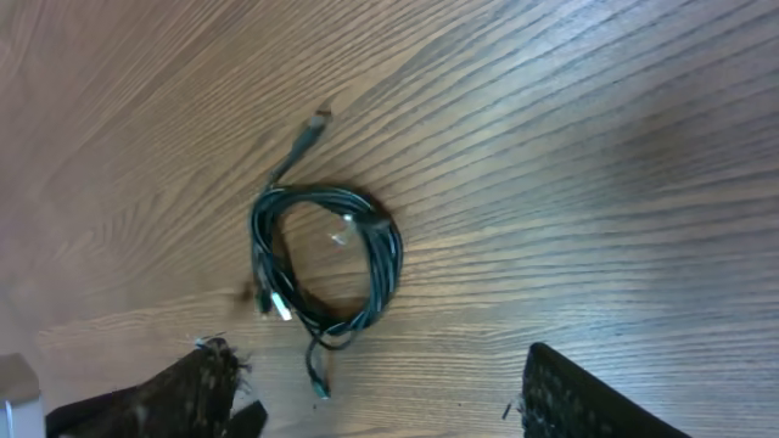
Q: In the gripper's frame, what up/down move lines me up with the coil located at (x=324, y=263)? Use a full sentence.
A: The up/down offset of the coil located at (x=324, y=263) from the tool axis, in the end effector's frame, is 10.2 centimeters down.
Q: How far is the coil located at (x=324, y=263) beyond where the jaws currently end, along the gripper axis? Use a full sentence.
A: The remaining forward travel before the fingers are even with the coil located at (x=324, y=263) is 21.4 centimeters.
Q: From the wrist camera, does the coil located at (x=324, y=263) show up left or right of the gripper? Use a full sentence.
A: In this image, the coil located at (x=324, y=263) sits on the gripper's left.
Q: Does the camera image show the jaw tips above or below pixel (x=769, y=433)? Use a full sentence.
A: The jaw tips appear above pixel (x=769, y=433) in the camera image.
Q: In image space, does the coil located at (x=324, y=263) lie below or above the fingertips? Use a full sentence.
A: In the shot, the coil located at (x=324, y=263) is above the fingertips.
